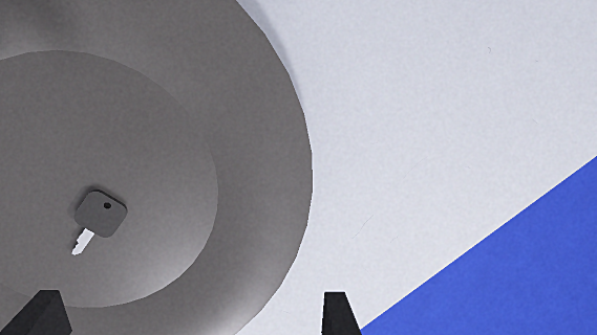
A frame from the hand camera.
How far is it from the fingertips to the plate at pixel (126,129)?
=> 0.121 m.
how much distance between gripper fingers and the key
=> 0.117 m.
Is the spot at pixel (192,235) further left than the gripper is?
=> Yes.
